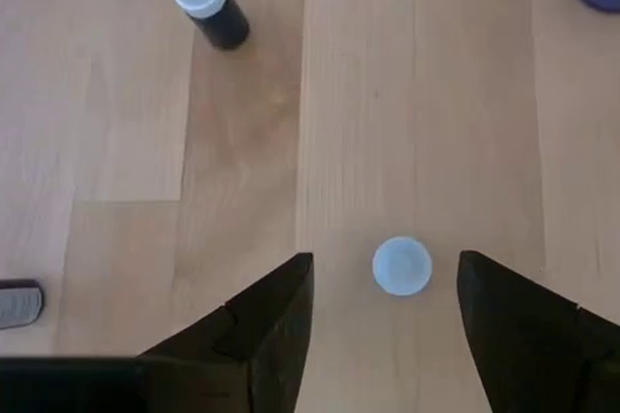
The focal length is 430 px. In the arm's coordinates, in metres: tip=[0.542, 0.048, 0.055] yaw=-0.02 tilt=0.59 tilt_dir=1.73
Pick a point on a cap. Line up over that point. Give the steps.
Cap: pixel (402, 265)
Going straight down, the gripper lands at: (392, 274)
Gap right in the image ~ 0.003 m
Gap up in the image ~ 0.003 m
Image right, in the arm's axes = (cos(yaw), sin(yaw)) = (cos(-0.02), sin(-0.02)) = (1.000, -0.020)
Image up, in the arm's axes = (-sin(yaw), cos(yaw)) = (0.020, 1.000)
Move = gap right * image right + gap up * image up = 0.003 * (1.000, -0.020) + 0.003 * (0.020, 1.000) = (0.003, 0.003) m
Goal = tip + move = (0.542, 0.048) + (0.003, 0.003) = (0.545, 0.051) m
Length of the move = sqrt(0.003**2 + 0.003**2) = 0.004 m
Lined up before the move (within 0.02 m)? 0.004 < 0.02, so yes
